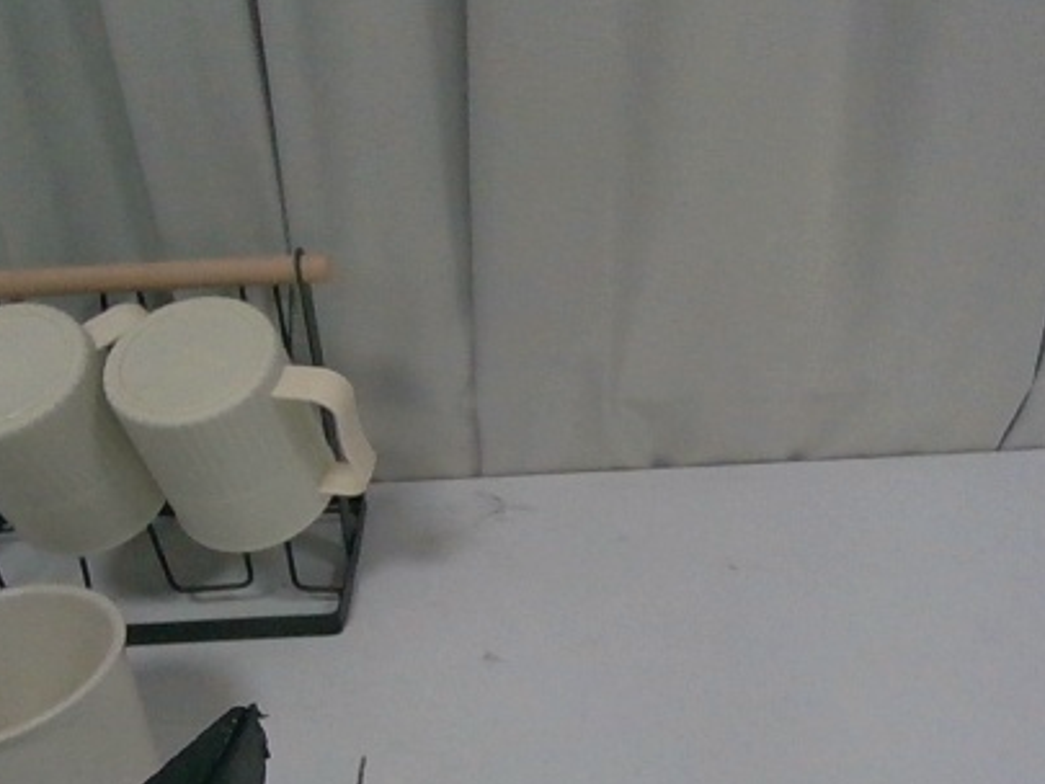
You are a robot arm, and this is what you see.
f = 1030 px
<question>How far should the jaws open to grab the cup at pixel (x=207, y=393) (inches)?</question>
<answer>~3 in</answer>
<question>distance camera the cup at pixel (x=207, y=393)
Answer in inches.</question>
<answer>~17 in</answer>
